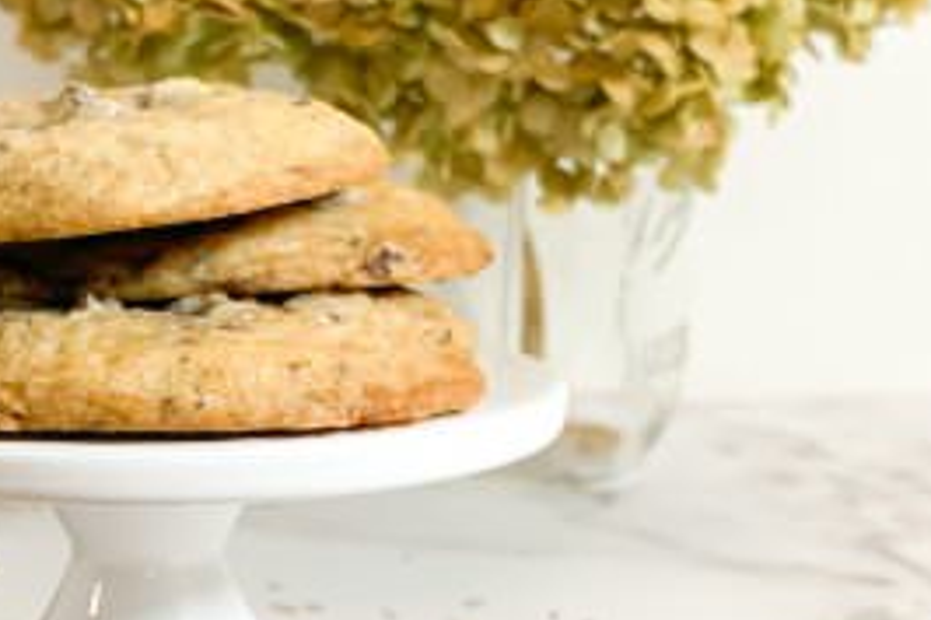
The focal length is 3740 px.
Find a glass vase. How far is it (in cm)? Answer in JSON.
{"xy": [593, 313], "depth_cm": 65.1}
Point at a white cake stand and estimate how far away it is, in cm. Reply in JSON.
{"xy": [162, 537], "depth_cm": 48.0}
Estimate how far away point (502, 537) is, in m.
0.63
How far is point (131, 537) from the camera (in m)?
0.48
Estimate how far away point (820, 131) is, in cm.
75.2
